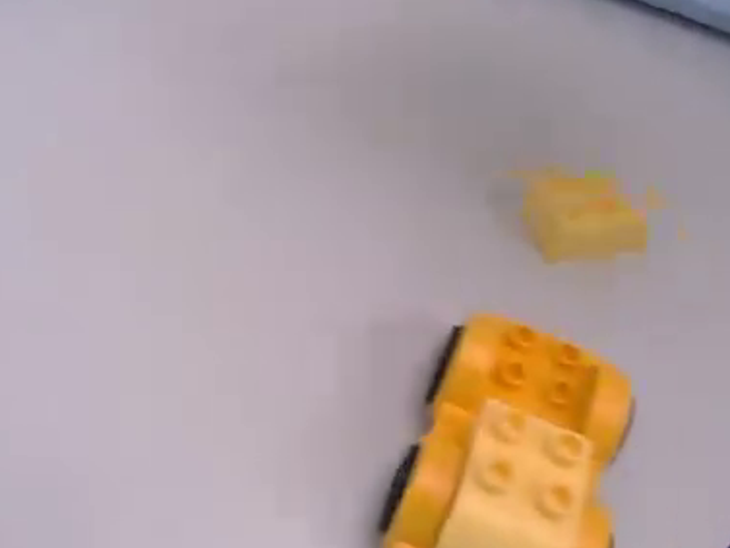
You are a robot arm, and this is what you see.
will need to grip the small yellow block near (581,213), how wide is it
Reply in plain English.
It measures about 50mm.
How far from the camera would you say the small yellow block near (581,213) is? Reply in plain English.
It's about 297mm away.
Need depth of the car near (516,479) from the camera. Reply in plain English.
About 196mm from the camera.
